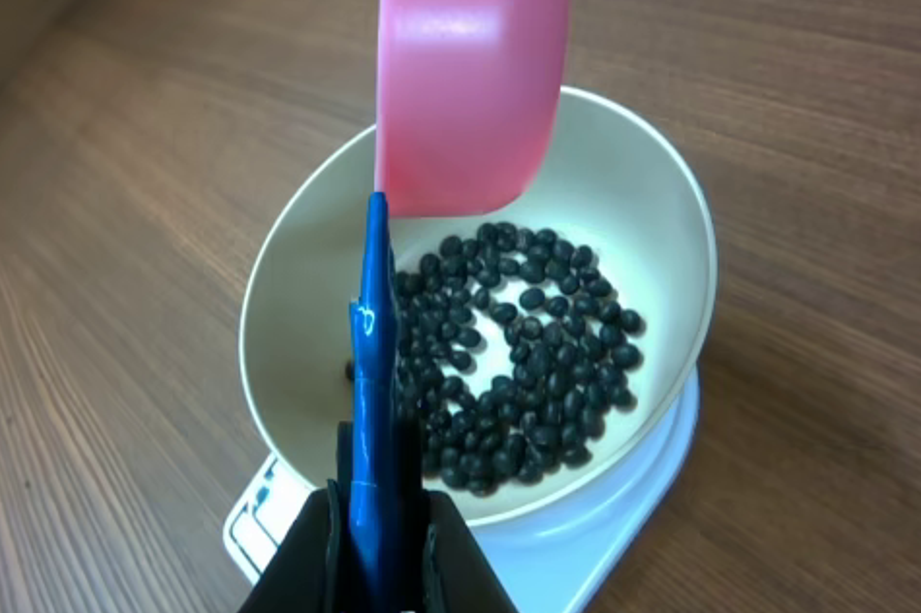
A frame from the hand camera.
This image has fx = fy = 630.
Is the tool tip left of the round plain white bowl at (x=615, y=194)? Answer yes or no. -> yes
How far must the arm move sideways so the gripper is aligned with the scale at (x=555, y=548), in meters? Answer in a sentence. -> To be in line with the scale at (x=555, y=548), the fingertips should slide 0.064 m to the right.
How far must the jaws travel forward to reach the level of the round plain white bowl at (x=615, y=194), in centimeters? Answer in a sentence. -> Moving straight along its axis, the tool tip reaches the level of the round plain white bowl at (x=615, y=194) after 16.2 cm.
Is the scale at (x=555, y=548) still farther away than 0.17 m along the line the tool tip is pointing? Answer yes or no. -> no
